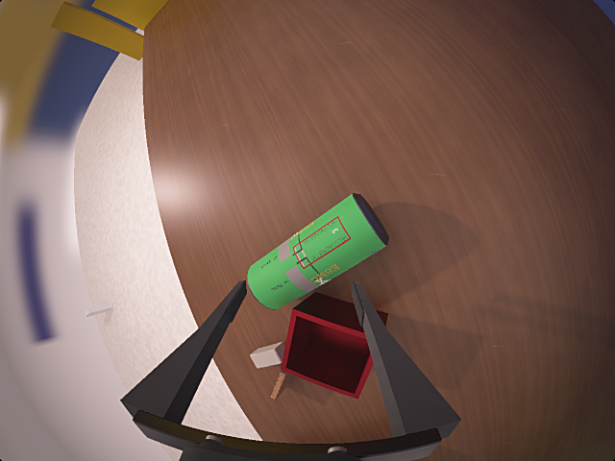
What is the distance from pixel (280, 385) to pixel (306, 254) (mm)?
170

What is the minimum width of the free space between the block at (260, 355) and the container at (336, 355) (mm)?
23

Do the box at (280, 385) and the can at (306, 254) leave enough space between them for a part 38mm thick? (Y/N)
Y

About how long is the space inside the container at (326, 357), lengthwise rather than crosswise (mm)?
70

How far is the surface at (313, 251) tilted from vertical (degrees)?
87

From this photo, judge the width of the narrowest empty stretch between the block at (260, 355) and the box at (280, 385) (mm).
6

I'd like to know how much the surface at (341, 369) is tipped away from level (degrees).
90

